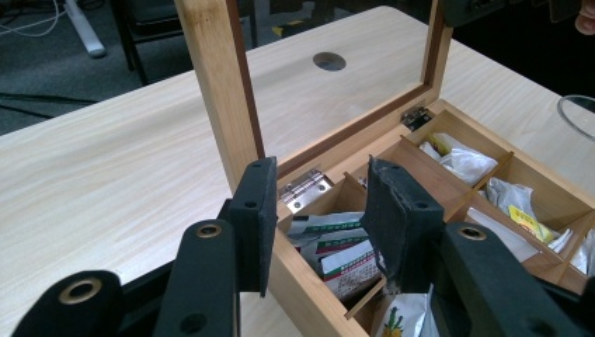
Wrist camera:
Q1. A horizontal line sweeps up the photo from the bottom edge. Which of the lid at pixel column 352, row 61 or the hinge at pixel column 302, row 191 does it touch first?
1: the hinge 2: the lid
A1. 1: the hinge

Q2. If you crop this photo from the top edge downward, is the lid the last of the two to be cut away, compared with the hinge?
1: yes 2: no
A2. 2: no

